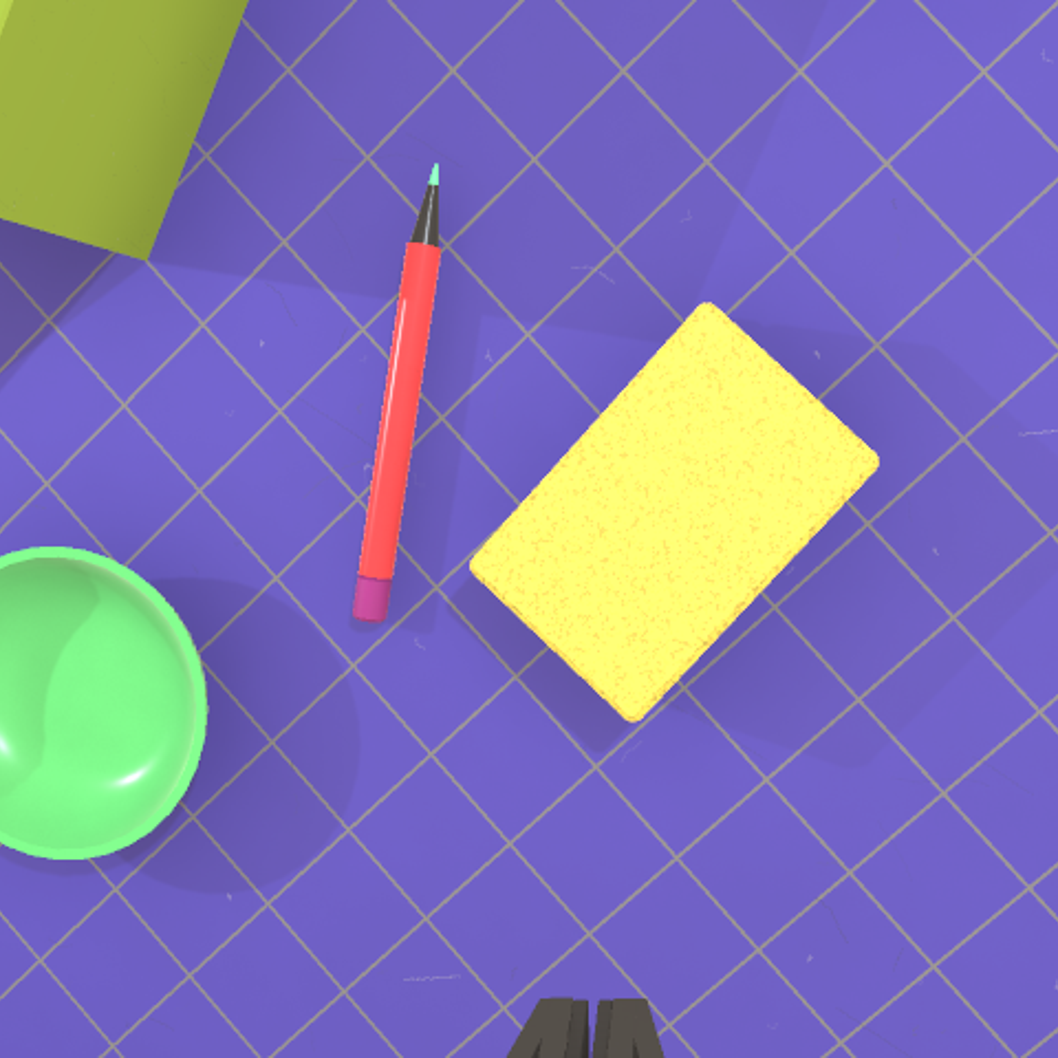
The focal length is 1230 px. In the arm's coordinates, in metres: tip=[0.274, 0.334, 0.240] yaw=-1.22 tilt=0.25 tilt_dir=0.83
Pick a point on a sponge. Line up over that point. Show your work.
Sponge: at (673, 512)
Spot straight below the gripper: (756, 668)
Gap right in the picture ≈ -0.019 m
Gap up in the picture ≈ 0.044 m
Picture right, in the arm's axes = (cos(yaw), sin(yaw)) = (cos(-1.22), sin(-1.22)) = (0.344, -0.939)
Picture up, in the arm's axes = (-sin(yaw), cos(yaw)) = (0.939, 0.344)
Move = gap right * picture right + gap up * picture up = -0.019 * (0.344, -0.939) + 0.044 * (0.939, 0.344) = (0.035, 0.033) m
Target = tip + move = (0.274, 0.334) + (0.035, 0.033) = (0.309, 0.367) m
Distance to move = sqrt(0.035^2 + 0.033^2) = 0.048 m
Lined up already (within 0.02 m)? 0.048 >= 0.02, so no
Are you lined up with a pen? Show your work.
Pen: at (400, 411)
Spot straight below the gripper: (756, 668)
Gap right in the picture ≈ -0.099 m
Gap up in the picture ≈ 0.071 m
Picture right, in the arm's axes = (cos(yaw), sin(yaw)) = (cos(-1.22), sin(-1.22)) = (0.344, -0.939)
Picture up, in the arm's axes = (-sin(yaw), cos(yaw)) = (0.939, 0.344)
Move = gap right * picture right + gap up * picture up = -0.099 * (0.344, -0.939) + 0.071 * (0.939, 0.344) = (0.033, 0.117) m
Target = tip + move = (0.274, 0.334) + (0.033, 0.117) = (0.307, 0.451) m
Distance to move = sqrt(0.033^2 + 0.117^2) = 0.122 m
Lined up (within 0.02 m)? 0.122 >= 0.02, so no
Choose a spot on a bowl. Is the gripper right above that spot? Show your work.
Bowl: at (80, 704)
Spot straight below the gripper: (756, 668)
Gap right in the picture ≈ -0.199 m
Gap up in the picture ≈ -0.014 m
Picture right, in the arm's axes = (cos(yaw), sin(yaw)) = (cos(-1.22), sin(-1.22)) = (0.344, -0.939)
Picture up, in the arm's axes = (-sin(yaw), cos(yaw)) = (0.939, 0.344)
Move = gap right * picture right + gap up * picture up = -0.199 * (0.344, -0.939) + (-0.014) * (0.939, 0.344) = (-0.082, 0.182) m
Target = tip + move = (0.274, 0.334) + (-0.082, 0.182) = (0.192, 0.516) m
Distance to move = sqrt((-0.082)^2 + 0.182^2) = 0.200 m
Lined up (within 0.02 m)? 0.200 >= 0.02, so no
